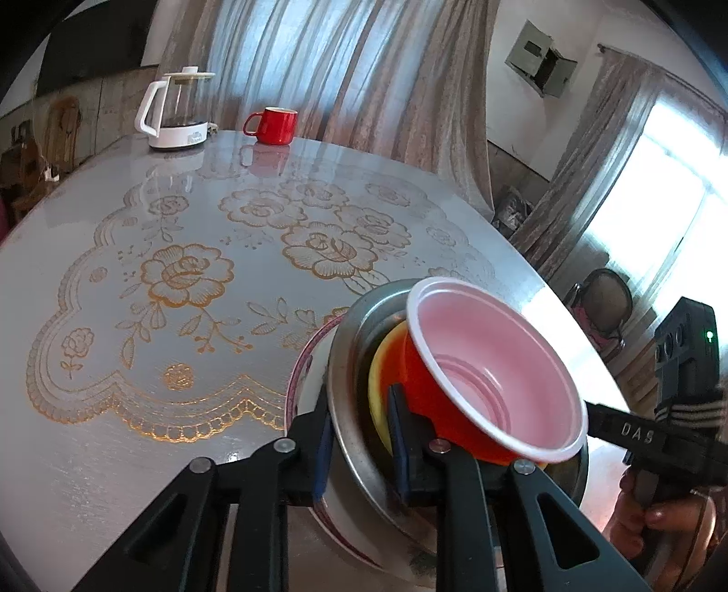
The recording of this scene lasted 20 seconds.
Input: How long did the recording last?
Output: 20 seconds
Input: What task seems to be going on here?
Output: Someone seems to be using a hand-held gripper to stack or unstack bowls on a table.
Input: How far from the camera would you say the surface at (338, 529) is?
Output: 9.0cm
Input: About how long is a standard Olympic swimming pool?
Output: 50 metres
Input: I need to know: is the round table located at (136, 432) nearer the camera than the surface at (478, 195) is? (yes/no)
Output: yes
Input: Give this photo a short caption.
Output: Gripper at a stack of nested bowls
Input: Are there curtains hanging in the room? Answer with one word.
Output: Yes
